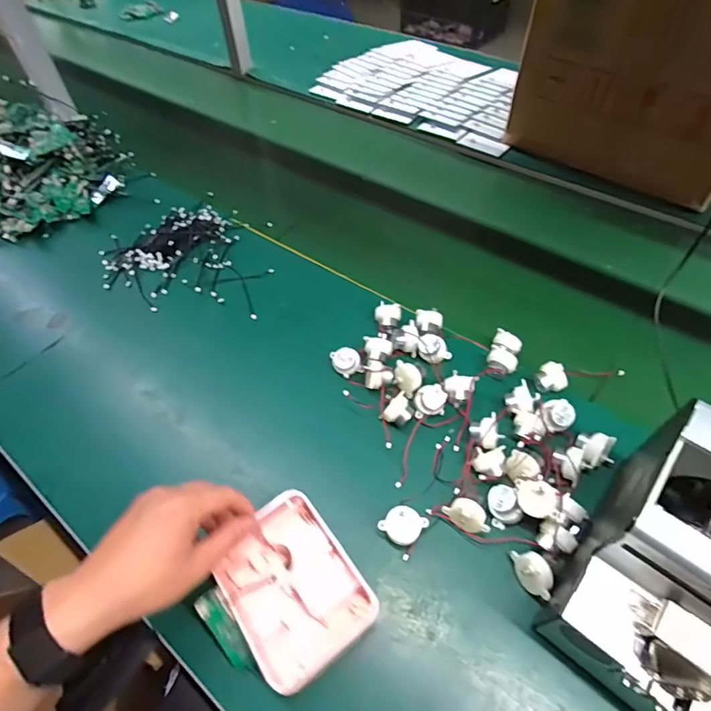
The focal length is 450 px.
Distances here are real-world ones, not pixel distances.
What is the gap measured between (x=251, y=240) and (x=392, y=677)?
0.584 m

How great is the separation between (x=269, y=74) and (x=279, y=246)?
0.659 m

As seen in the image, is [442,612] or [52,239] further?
[52,239]

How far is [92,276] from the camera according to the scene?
65.9 centimetres

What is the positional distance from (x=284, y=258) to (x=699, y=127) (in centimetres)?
61.9

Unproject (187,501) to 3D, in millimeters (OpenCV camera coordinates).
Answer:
(-131, 114, 352)

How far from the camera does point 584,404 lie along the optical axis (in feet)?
1.680

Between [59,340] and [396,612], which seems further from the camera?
[59,340]

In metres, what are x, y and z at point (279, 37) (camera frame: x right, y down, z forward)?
(-0.179, -0.749, 1.063)

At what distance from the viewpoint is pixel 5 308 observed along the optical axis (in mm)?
634

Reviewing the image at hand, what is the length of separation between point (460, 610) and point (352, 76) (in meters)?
1.061

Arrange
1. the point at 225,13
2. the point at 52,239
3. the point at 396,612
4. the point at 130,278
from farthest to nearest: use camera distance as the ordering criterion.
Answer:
the point at 225,13
the point at 52,239
the point at 130,278
the point at 396,612

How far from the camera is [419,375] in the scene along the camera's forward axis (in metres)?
0.505

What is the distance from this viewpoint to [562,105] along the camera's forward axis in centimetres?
74.1

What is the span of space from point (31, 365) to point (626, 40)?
0.922m

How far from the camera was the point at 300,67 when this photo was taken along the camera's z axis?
1.111 metres

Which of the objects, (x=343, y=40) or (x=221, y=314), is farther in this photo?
(x=343, y=40)

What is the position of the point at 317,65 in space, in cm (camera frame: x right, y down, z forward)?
(-9.6, -71.9, 112.0)

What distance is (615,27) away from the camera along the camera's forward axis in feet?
2.108

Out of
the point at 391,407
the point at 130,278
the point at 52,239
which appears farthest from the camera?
the point at 52,239

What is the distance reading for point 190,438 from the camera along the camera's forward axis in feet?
1.647

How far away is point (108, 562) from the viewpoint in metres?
0.322

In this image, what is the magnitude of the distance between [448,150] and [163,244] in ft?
1.771
